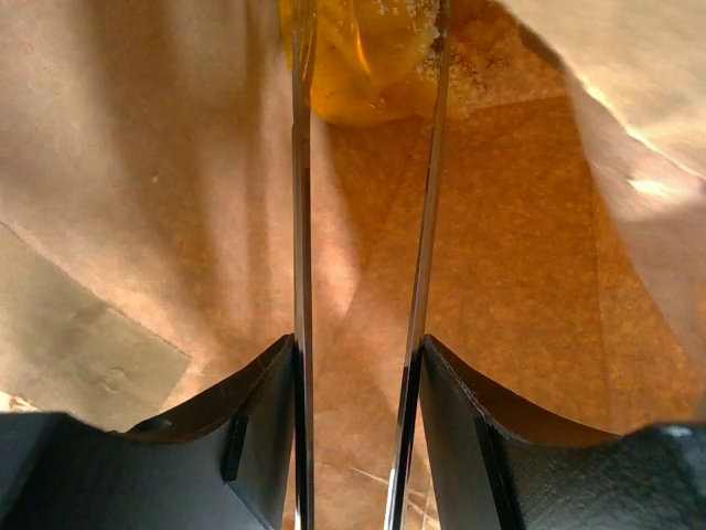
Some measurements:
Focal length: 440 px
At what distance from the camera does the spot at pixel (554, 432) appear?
Roughly 67 mm.
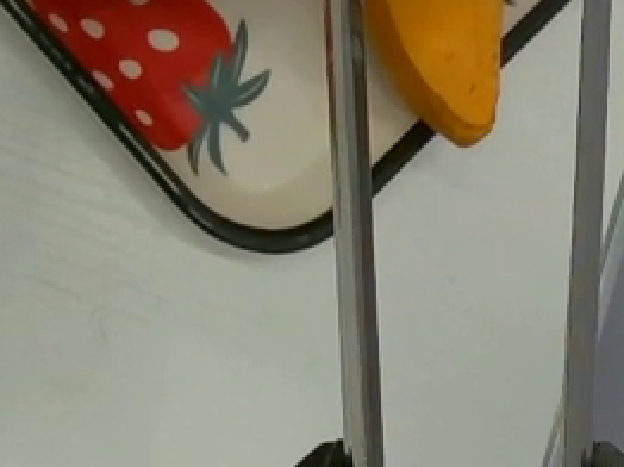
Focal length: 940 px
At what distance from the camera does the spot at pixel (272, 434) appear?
Roughly 349 mm.
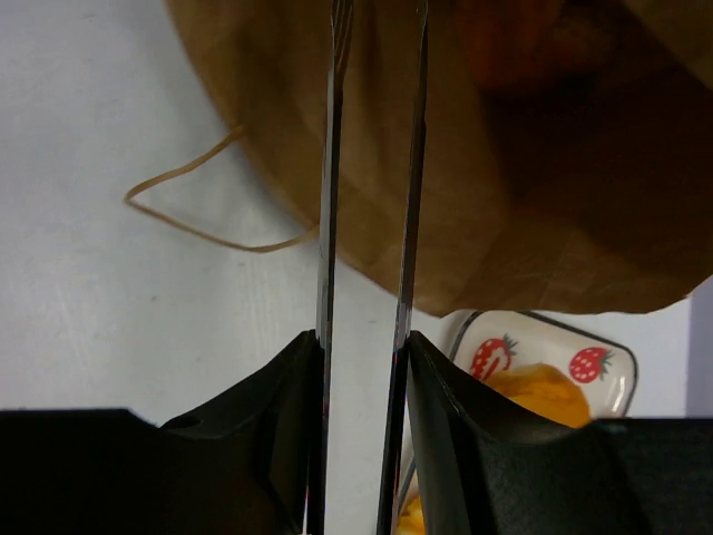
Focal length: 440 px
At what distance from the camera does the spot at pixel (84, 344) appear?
Roughly 270 mm.
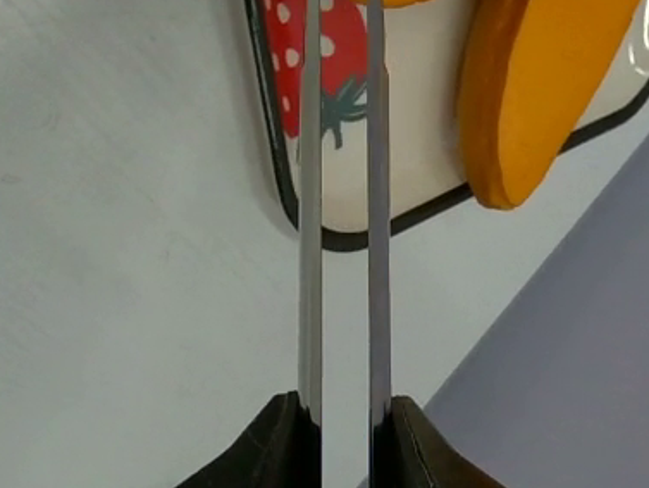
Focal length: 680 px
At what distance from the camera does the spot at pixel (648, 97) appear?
Roughly 392 mm.
